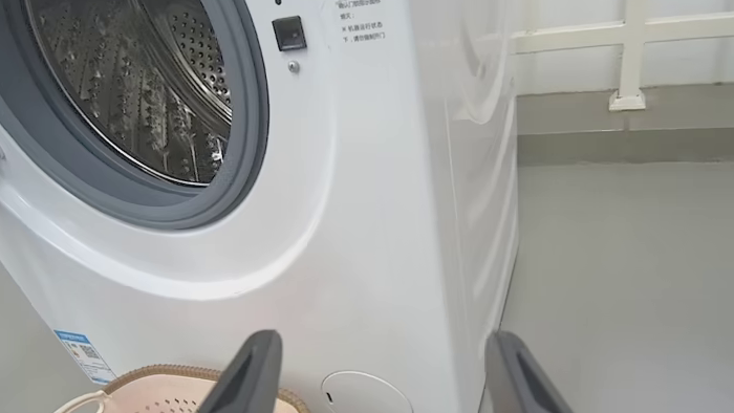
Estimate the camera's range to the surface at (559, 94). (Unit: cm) About 138.3cm.
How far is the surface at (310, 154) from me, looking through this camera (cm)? About 44.8cm.
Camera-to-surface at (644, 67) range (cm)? About 132.0cm.
